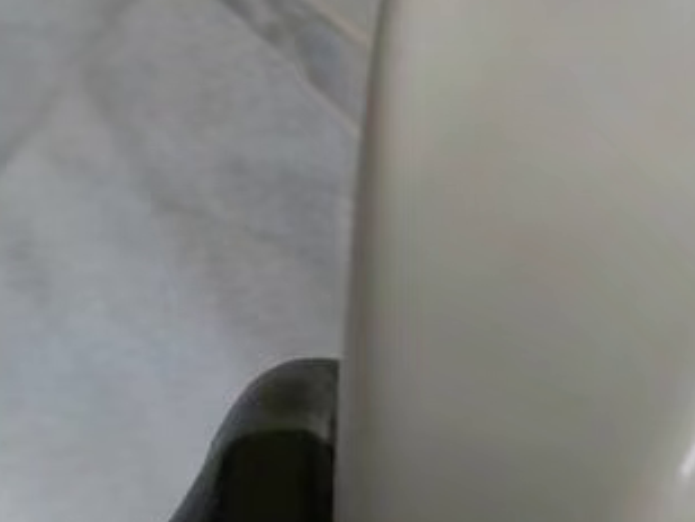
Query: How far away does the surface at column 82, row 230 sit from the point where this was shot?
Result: 64.7 cm.
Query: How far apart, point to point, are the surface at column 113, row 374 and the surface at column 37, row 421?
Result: 6.5 cm.
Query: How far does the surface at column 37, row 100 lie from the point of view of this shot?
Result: 65.0 cm.
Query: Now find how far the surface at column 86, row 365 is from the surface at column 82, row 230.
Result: 9.7 cm.
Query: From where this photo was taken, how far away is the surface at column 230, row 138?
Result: 65.6 cm.
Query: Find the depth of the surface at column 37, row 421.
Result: 63.8 cm.
